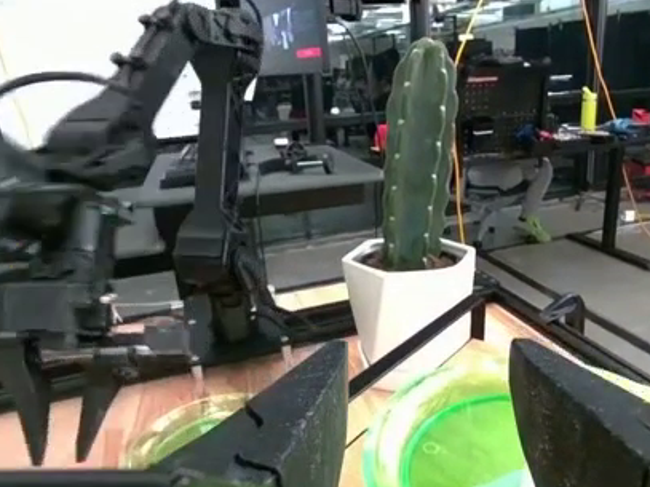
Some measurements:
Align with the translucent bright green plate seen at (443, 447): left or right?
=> Right.
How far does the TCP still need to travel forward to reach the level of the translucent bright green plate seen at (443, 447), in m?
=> Roughly 0.114 metres.
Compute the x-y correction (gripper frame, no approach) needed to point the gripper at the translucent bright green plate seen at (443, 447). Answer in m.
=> 0.017 metres right, 0.115 metres down.
